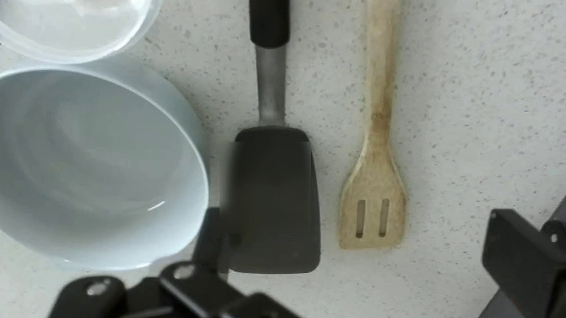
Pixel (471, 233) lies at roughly 17.8 inches from the camera.
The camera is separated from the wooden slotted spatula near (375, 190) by 16.0 inches.
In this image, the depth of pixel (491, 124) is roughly 15.1 inches.
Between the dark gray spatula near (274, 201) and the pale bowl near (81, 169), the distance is 6.6 inches.
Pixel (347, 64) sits 13.9 inches from the camera.
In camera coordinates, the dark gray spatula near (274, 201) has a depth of 15.0 inches.
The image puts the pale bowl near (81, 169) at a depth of 15.6 inches.
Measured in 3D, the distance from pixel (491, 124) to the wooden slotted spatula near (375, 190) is 4.1 inches.
